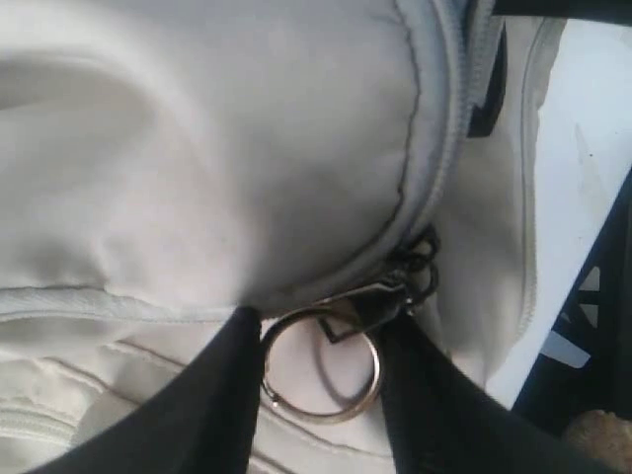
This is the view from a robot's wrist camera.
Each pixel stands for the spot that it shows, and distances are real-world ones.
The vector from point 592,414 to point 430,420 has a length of 16.0 in.
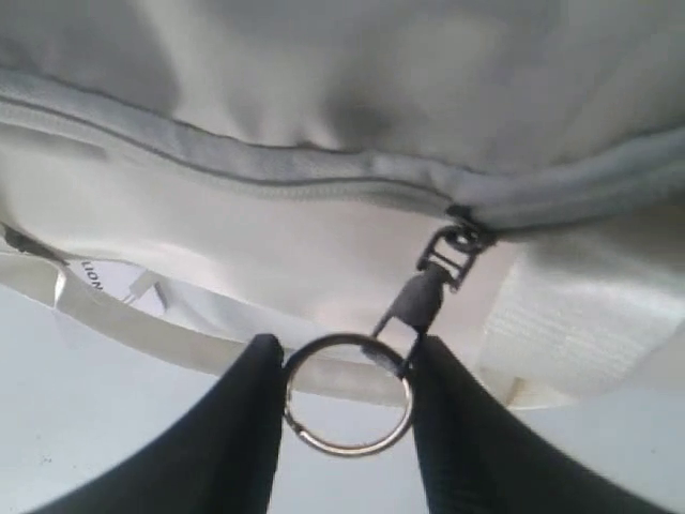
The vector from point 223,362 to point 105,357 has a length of 3.1 in.
